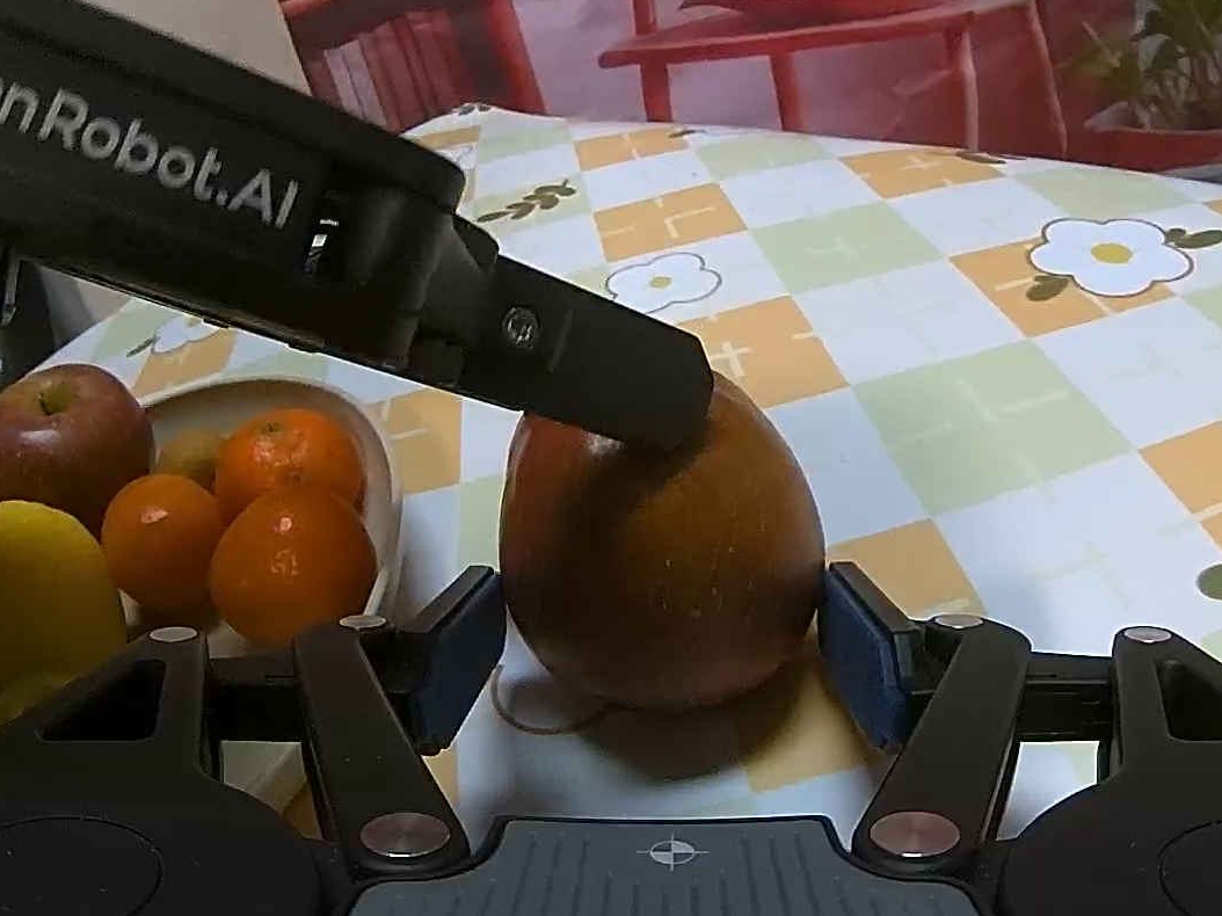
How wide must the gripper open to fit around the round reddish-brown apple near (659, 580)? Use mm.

53

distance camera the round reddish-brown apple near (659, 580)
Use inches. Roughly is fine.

5

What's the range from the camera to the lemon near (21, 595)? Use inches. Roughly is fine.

6

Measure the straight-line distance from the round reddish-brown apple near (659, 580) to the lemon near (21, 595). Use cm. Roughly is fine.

14

